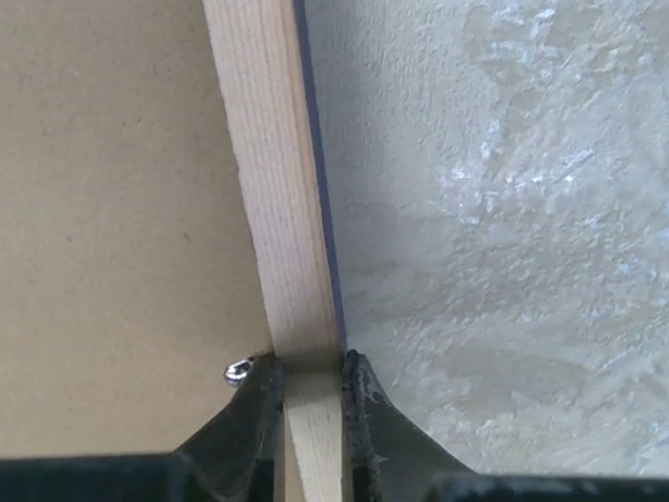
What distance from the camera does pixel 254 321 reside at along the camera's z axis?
157 mm

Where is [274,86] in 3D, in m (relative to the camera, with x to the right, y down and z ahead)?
(-0.011, -0.030, 0.112)

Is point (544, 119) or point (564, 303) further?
point (564, 303)

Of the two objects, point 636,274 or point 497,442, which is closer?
point 636,274

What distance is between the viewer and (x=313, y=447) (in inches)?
5.81

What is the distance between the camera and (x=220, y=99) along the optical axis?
12.6 centimetres

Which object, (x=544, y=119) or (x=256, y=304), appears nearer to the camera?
(x=544, y=119)

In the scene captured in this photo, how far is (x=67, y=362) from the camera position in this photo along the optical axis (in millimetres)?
165

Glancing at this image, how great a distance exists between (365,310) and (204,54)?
71 millimetres

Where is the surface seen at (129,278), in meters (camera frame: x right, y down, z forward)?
(-0.050, 0.007, 0.151)

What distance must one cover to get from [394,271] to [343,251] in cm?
1.3

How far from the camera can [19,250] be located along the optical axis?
0.147 m

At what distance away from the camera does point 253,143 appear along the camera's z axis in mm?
117

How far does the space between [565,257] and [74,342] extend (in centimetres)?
12.6

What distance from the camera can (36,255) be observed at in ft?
0.484

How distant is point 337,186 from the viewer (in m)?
0.138

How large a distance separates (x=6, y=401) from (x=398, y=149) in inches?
5.16

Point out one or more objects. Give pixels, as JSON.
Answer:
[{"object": "small metal clip", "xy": [238, 370]}]
